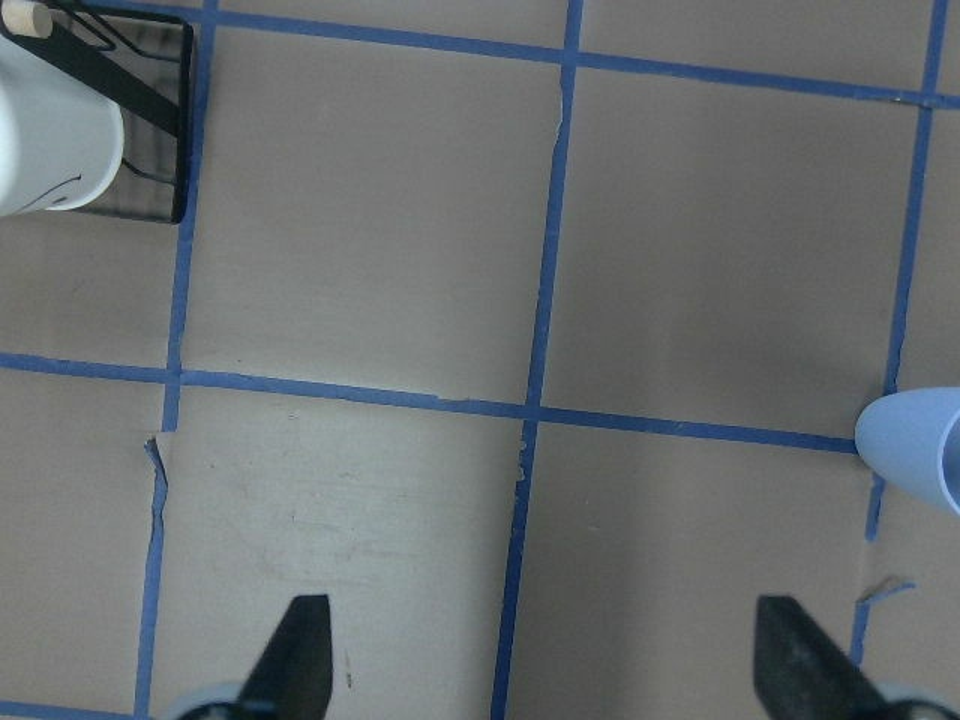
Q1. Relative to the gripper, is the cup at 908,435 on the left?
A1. No

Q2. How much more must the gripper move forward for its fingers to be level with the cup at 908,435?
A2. 9.6in.

